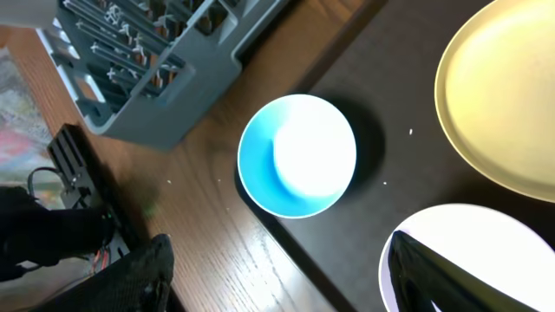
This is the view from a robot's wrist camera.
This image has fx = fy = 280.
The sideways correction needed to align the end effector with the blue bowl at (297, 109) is 0.022 m to the right.
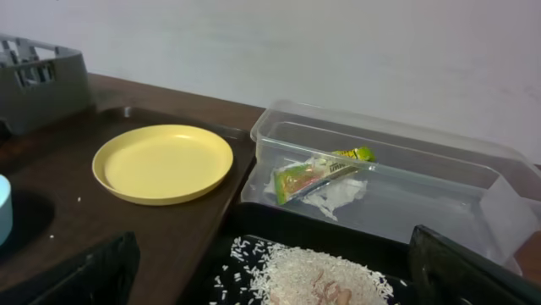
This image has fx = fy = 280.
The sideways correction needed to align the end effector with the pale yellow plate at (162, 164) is 0.154 m to the left.
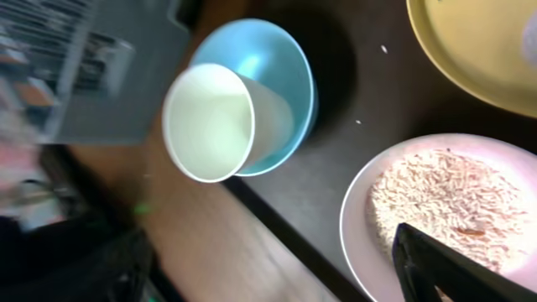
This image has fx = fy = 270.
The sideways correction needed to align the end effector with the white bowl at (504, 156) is 0.125 m to the right.
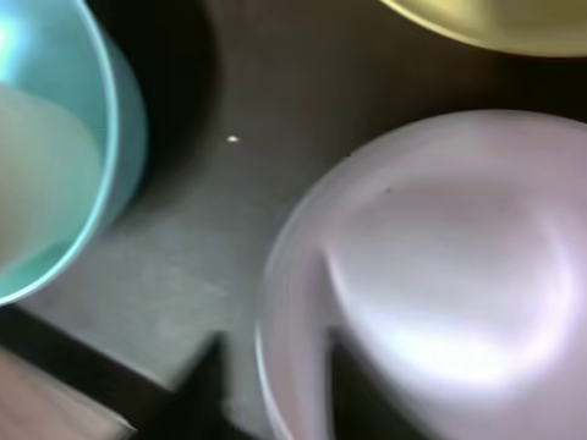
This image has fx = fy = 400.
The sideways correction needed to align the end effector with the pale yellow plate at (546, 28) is 0.092 m to the right.
